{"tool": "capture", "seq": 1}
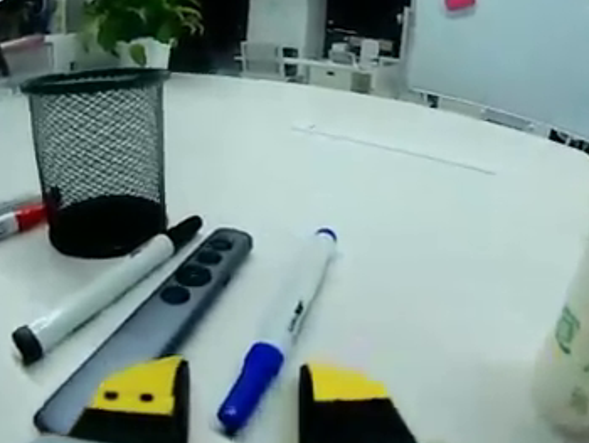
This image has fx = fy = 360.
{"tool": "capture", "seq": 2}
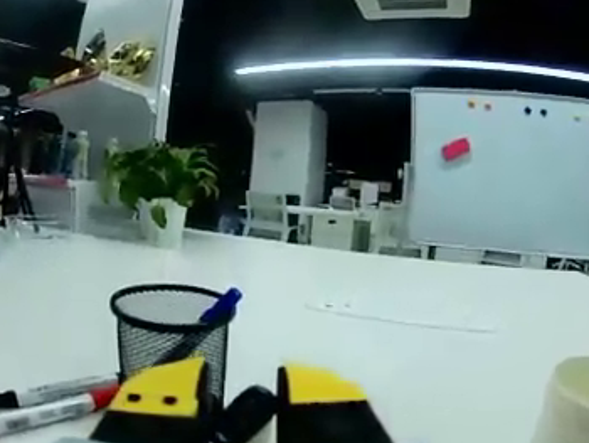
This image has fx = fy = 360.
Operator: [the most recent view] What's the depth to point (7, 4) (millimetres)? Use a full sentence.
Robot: Relative to the camera, point (7, 4) sits at a depth of 2200mm.
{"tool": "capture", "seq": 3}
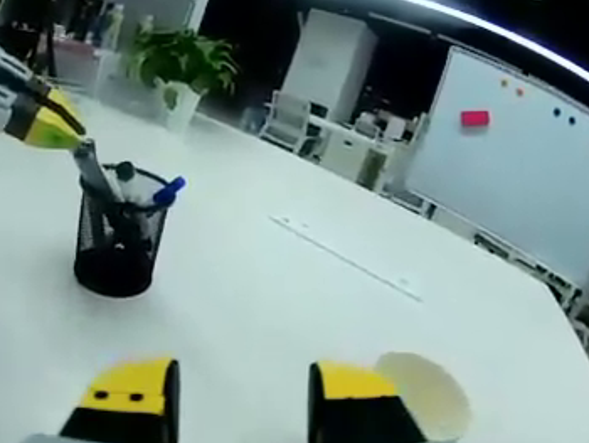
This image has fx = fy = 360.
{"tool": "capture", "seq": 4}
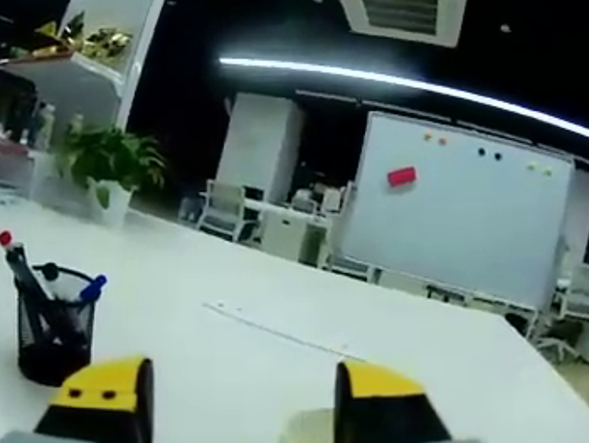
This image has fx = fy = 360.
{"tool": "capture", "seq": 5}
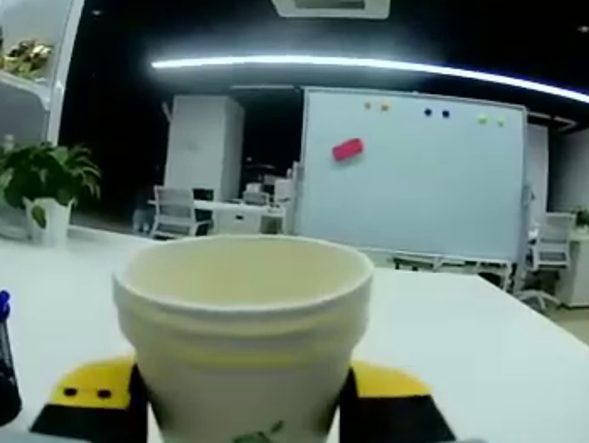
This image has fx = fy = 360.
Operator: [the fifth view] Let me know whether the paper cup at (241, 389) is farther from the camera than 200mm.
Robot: No.
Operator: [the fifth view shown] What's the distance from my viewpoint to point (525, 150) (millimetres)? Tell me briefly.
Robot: From the lens, point (525, 150) is about 1137mm away.
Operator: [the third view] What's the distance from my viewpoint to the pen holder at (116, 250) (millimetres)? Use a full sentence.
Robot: The distance between the lens and the pen holder at (116, 250) is 272mm.
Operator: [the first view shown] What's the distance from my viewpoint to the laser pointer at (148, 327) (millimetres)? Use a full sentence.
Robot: The picture puts the laser pointer at (148, 327) at a depth of 125mm.
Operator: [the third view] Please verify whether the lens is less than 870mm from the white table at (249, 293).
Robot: Yes.
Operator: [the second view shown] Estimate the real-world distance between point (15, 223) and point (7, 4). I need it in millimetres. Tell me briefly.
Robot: distance from point (15, 223) to point (7, 4) is roughly 3394mm
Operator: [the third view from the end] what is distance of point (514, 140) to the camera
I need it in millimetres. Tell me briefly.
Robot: The picture puts point (514, 140) at a depth of 1090mm.
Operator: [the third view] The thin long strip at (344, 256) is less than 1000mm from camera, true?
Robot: Yes.
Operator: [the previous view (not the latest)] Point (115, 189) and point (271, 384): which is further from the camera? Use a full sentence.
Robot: Of point (115, 189) and point (271, 384), the camera is farther from point (115, 189).
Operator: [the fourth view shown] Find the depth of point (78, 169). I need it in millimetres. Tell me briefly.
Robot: The range from the camera to point (78, 169) is 950mm.
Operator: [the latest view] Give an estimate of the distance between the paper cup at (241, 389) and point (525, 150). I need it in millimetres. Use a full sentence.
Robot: Measured in 3D, the distance from the paper cup at (241, 389) to point (525, 150) is 1433mm.
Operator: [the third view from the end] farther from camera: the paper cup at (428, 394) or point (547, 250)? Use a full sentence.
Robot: Of the paper cup at (428, 394) and point (547, 250), the one with the larger depth is point (547, 250).
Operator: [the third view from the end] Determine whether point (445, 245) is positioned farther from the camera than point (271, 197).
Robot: Yes.
